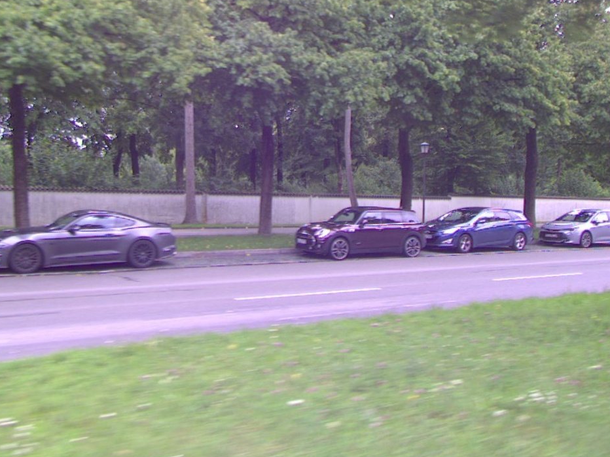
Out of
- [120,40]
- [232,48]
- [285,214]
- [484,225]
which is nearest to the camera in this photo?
[120,40]

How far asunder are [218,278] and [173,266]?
9.99 ft

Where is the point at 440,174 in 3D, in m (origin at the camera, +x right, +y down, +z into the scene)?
(9.29, -3.58, 44.96)

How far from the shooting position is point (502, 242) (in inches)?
962

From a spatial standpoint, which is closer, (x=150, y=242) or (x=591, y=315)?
(x=591, y=315)

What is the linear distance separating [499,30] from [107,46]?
10221 mm

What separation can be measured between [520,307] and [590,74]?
22.9 meters

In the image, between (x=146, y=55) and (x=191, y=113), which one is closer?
(x=146, y=55)

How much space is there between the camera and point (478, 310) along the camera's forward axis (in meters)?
7.43

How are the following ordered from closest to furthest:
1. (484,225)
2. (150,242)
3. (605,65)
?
(150,242) < (484,225) < (605,65)

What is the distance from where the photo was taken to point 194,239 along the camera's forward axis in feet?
64.9

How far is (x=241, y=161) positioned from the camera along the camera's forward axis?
65501 mm

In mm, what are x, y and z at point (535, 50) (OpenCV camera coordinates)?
(8007, -5974, 22661)

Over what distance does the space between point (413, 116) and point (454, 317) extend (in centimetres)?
1975

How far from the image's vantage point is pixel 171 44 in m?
14.8

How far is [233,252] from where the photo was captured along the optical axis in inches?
712

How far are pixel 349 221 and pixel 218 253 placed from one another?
159 inches

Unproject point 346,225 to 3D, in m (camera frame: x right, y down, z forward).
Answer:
(1.18, -0.09, 18.96)

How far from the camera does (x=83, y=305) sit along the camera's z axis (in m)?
8.96

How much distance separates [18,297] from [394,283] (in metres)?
6.35

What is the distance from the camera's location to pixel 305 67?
1861cm

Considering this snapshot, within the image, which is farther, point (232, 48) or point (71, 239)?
point (232, 48)

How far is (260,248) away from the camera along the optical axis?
1974cm
